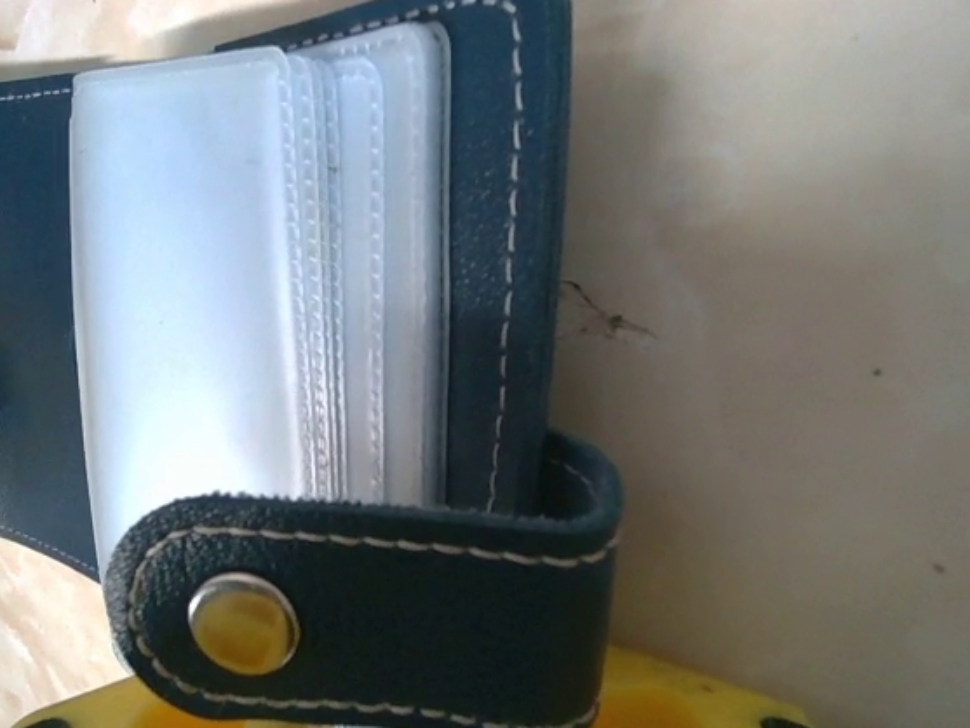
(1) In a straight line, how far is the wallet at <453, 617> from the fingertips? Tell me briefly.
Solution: About 1.7 inches.
